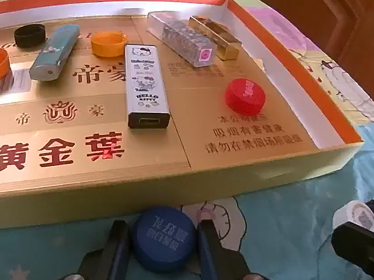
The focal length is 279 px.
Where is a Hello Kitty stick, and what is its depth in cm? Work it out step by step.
Location: (146, 87)
Edges: (126, 87), (163, 85)
Size in the image = √((163 - 126)² + (87 - 85)²) = 37 px
Real size ≈ 2.4 cm
Distance from the camera = focal length × real size / size in the image = 279 × 2.4 / 37 = 18.1 cm
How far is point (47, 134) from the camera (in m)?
0.154
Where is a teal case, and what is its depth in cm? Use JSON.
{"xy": [55, 54], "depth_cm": 17.8}
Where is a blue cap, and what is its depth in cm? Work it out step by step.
Location: (164, 244)
Edges: (164, 206), (164, 274)
Size in the image = 274 - 206 = 68 px
Real size ≈ 3.0 cm
Distance from the camera = focal length × real size / size in the image = 279 × 3.0 / 68 = 12.3 cm
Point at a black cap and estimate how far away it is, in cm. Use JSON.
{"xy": [30, 36], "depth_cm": 20.5}
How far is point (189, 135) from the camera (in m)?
0.170
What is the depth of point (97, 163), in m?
0.148
